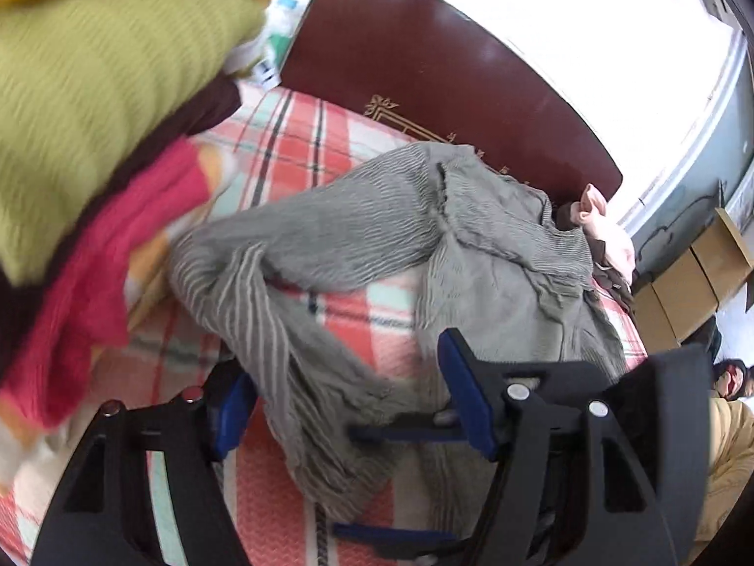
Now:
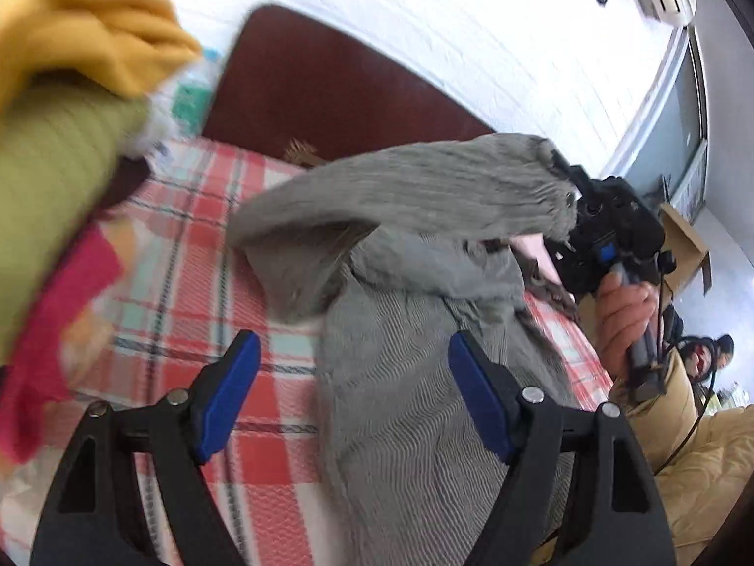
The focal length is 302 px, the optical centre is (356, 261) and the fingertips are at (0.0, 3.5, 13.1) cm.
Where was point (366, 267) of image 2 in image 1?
[459, 225]
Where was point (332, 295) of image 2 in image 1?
[429, 248]
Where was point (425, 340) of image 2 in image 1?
[511, 305]
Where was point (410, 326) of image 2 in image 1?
[497, 290]
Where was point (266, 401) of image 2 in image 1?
[363, 357]
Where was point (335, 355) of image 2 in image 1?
[433, 310]
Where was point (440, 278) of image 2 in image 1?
[521, 248]
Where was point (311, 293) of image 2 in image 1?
[407, 245]
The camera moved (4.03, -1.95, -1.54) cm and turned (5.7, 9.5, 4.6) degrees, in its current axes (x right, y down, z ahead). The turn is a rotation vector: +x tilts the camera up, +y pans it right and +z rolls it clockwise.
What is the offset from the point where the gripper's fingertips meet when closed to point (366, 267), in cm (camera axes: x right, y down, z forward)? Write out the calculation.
Match in image 1: (459, 225)
Lens distortion: too large to triangulate
Depth ≈ 32.7 cm
Right of the camera = (x - centre x) · depth / focal length = (366 - 356) · 32.7 / 302 = 1.1 cm
Down from the camera = (y - centre y) · depth / focal length = (267 - 261) · 32.7 / 302 = 0.6 cm
From the fingertips = (right, down, depth) - fingertips = (1.1, 0.6, 32.7) - (0.0, 3.5, 13.1) = (1.1, -2.9, 19.6) cm
Would the fingertips close on that exact spot? no
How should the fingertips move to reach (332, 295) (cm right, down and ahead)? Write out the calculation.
Match in image 1: (429, 248)
Lens distortion: small
Corrected for the turn = (429, 248) rotated by (-5.7, -9.5, -4.6) degrees = (378, 274)
Disparity in x = 378 - 332 = 46 px
Pixels from centre = 378 - 356 = 22 px
Depth = (focal length · move right - pixels from centre · move ahead) / disparity = (302 · 4.03 - 22 · (-1.54)) / 46 = (1217.06 - (-33.88)) / 46 = 1250.94 / 46 = 27.2 cm
Right of the camera = (x - centre x) · depth / focal length = (332 - 356) · 27.2 / 302 = -2.2 cm
Down from the camera = (y - centre y) · depth / focal length = (295 - 261) · 27.2 / 302 = 3.1 cm
From the fingertips = (right, down, depth) - fingertips = (-2.2, 3.1, 27.2) - (0.0, 3.5, 13.1) = (-2.2, -0.4, 14.1) cm
Would the fingertips close on that exact spot? no
